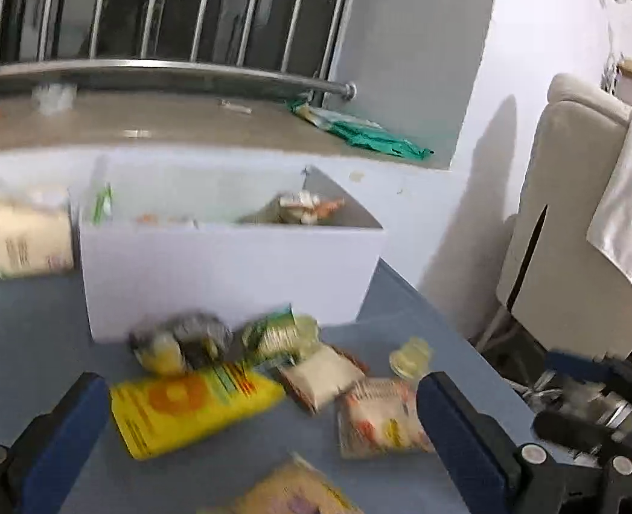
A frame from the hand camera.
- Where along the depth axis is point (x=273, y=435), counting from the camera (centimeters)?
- 27.1 cm
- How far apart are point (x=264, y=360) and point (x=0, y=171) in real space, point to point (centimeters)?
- 41.7 cm
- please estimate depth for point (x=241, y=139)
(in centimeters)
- 58.2 cm
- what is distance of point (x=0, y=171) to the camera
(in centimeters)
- 34.4 cm
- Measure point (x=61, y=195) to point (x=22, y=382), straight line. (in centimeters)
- 22.0 cm
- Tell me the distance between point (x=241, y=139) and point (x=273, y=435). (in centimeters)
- 46.7 cm
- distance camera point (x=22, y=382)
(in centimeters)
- 22.5 cm
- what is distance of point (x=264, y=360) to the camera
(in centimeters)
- 32.1 cm
